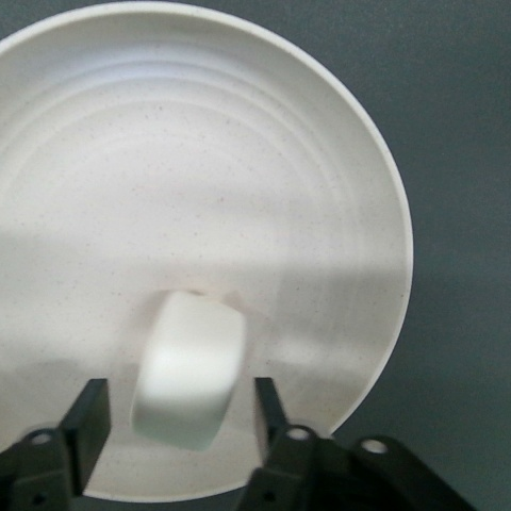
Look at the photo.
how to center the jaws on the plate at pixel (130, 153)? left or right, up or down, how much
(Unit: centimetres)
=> Left 2.2cm / up 10.5cm.
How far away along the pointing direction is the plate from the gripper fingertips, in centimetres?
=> 1.6cm.
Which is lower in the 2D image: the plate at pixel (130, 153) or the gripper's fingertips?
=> The gripper's fingertips.
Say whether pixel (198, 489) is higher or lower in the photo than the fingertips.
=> Lower.
